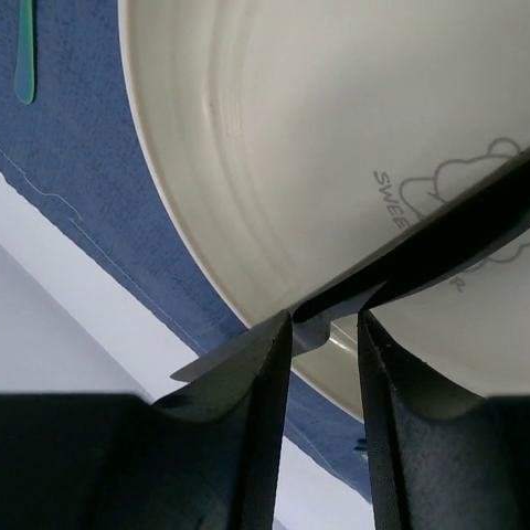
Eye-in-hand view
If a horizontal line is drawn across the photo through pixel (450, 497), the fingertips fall above it.
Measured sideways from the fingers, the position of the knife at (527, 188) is 5 centimeters to the right.
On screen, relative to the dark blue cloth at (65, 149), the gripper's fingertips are lower.
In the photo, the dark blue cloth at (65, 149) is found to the left of the gripper.
